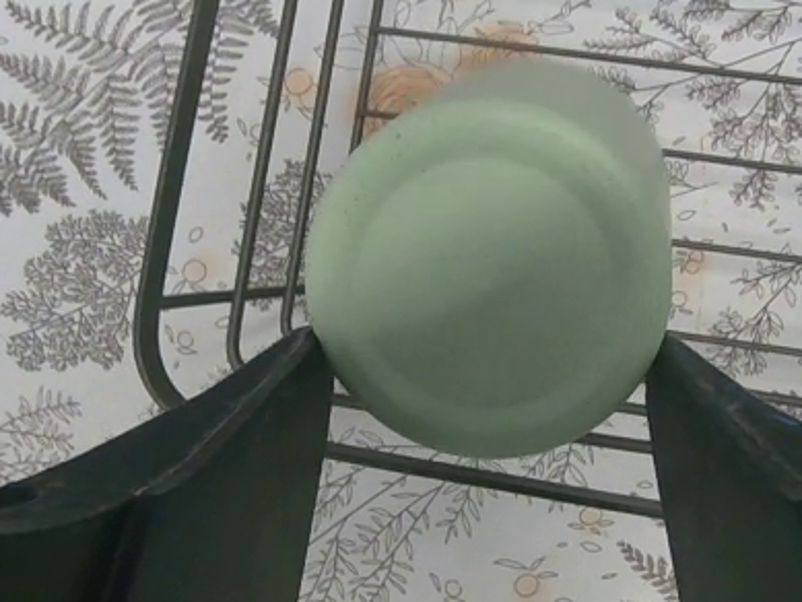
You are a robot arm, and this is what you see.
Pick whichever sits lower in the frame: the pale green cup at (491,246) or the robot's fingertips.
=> the robot's fingertips
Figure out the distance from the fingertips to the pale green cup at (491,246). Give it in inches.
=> 1.2
